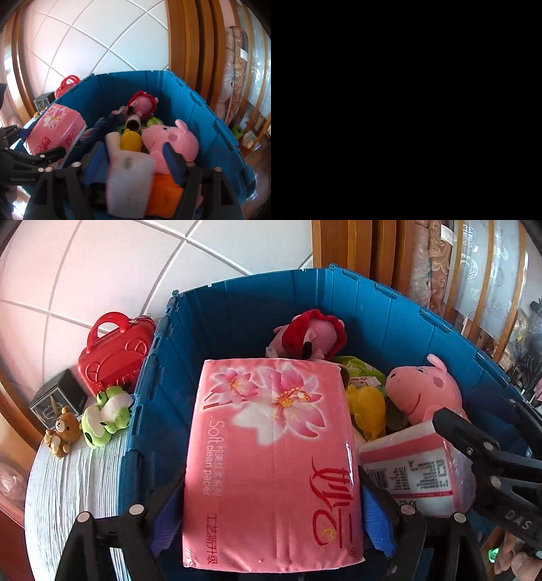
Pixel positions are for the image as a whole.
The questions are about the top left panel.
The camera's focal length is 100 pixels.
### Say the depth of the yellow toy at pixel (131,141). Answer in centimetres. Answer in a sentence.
The range from the camera to the yellow toy at pixel (131,141) is 21.7 centimetres.

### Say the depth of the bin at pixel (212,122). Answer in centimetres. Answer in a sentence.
The range from the camera to the bin at pixel (212,122) is 14.3 centimetres.

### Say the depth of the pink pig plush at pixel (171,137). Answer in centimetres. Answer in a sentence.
The range from the camera to the pink pig plush at pixel (171,137) is 17.3 centimetres.

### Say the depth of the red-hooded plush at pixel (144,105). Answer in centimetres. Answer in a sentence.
The range from the camera to the red-hooded plush at pixel (144,105) is 36.9 centimetres.

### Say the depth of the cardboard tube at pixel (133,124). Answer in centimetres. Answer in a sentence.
The range from the camera to the cardboard tube at pixel (133,124) is 30.2 centimetres.

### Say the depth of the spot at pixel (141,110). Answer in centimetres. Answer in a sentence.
The range from the camera to the spot at pixel (141,110) is 37.1 centimetres.

